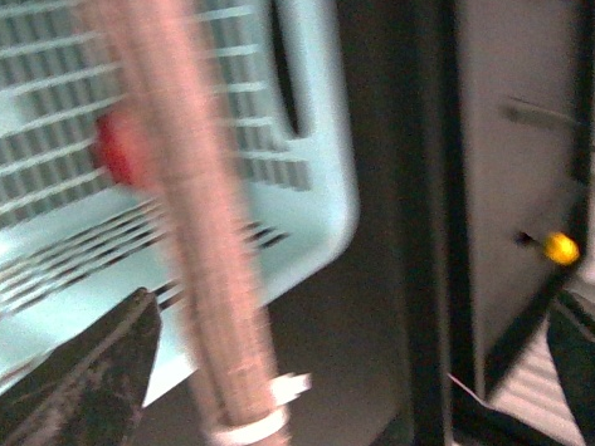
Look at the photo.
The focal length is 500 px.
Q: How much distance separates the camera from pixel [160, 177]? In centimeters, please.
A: 14.7 cm.
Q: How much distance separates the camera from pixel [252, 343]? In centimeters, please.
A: 17.5 cm.
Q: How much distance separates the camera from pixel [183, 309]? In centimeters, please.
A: 16.6 cm.
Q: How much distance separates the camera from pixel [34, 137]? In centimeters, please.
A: 38.7 cm.
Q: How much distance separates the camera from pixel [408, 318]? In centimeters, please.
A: 85.7 cm.
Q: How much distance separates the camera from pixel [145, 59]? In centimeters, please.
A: 13.2 cm.
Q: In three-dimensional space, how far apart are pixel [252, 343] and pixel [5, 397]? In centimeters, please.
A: 11.0 cm.
